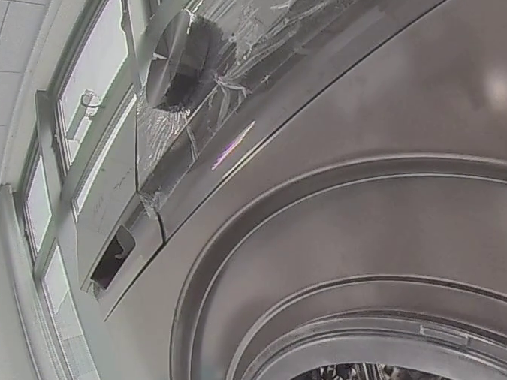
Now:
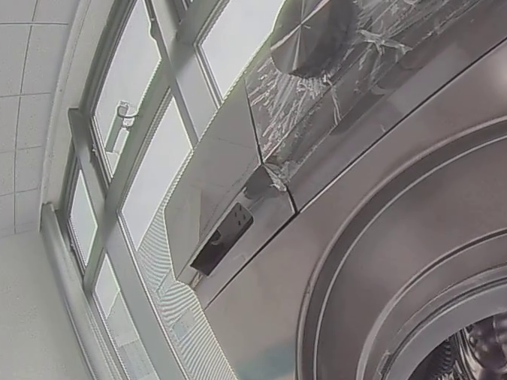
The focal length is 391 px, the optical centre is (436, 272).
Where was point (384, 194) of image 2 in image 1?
[232, 234]
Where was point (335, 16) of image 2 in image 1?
[195, 52]
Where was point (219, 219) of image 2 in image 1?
[109, 238]
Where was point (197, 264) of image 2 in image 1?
[96, 277]
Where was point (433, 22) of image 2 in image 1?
[267, 67]
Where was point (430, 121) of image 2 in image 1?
[265, 166]
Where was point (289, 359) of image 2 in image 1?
out of view
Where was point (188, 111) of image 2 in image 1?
hidden
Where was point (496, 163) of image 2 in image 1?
[322, 214]
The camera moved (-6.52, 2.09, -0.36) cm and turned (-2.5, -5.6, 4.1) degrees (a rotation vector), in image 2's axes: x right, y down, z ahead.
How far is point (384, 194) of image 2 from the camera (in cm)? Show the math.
Same point in image 1: (232, 234)
Lens distortion: too large to triangulate
Depth by eye ≈ 21.3 cm
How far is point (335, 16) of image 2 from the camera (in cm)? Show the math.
Same point in image 1: (195, 52)
Lens distortion: too large to triangulate
Depth by eye ≈ 18.0 cm
